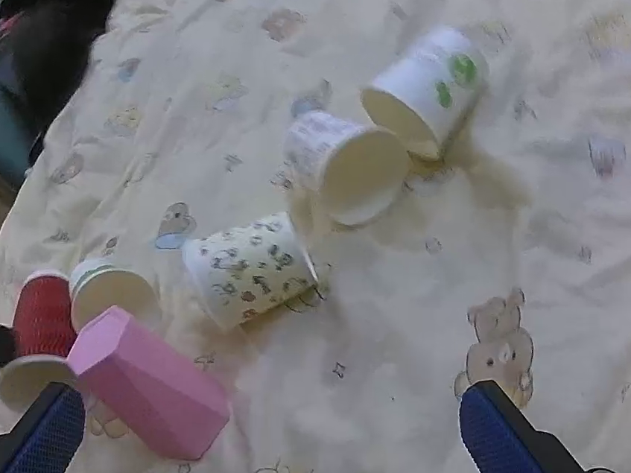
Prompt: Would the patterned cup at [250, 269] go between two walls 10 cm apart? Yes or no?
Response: Yes.

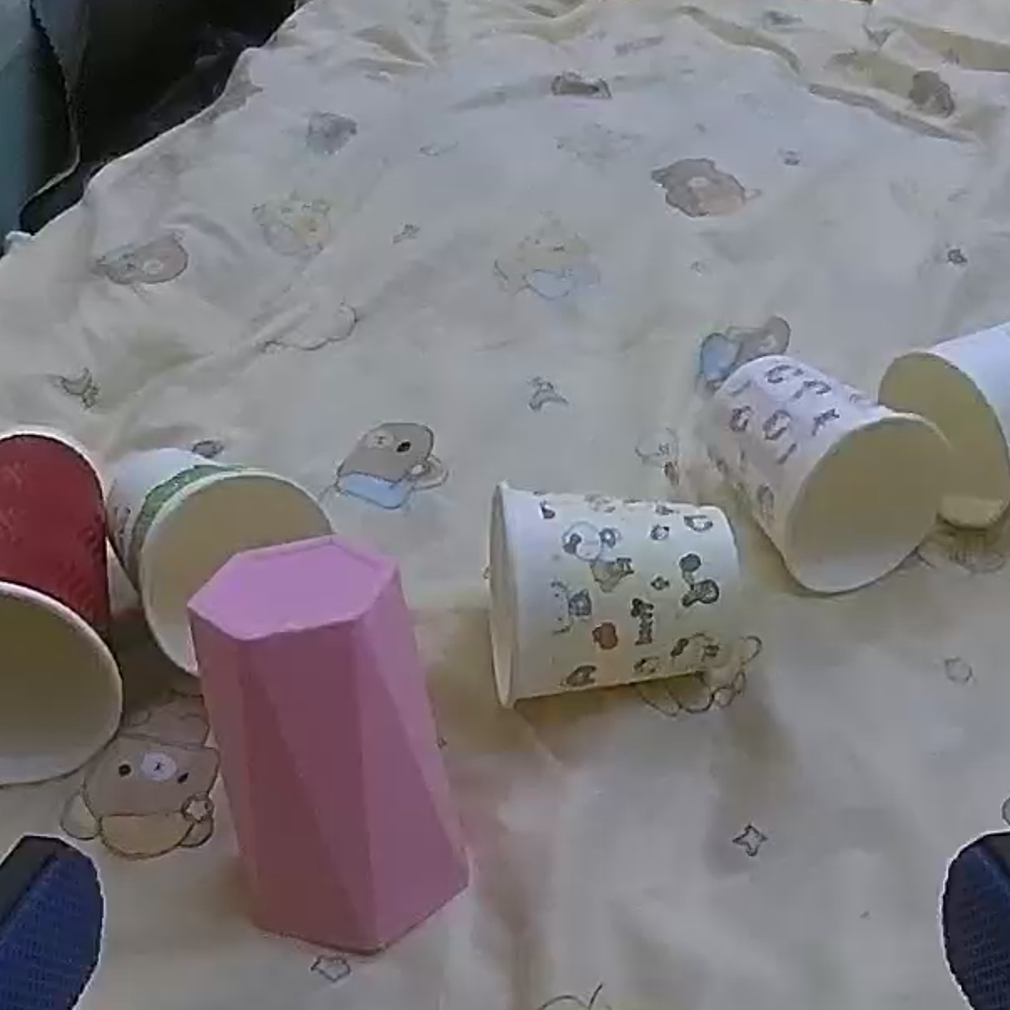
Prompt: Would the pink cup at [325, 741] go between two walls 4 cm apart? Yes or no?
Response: No.

